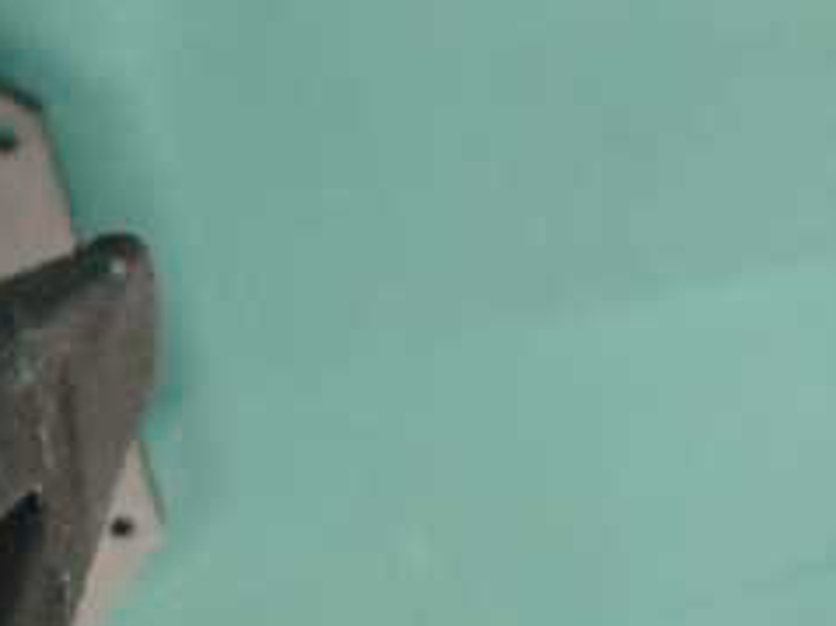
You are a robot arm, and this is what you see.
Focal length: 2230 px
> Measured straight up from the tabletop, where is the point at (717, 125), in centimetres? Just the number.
0.0
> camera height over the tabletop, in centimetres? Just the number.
39.0
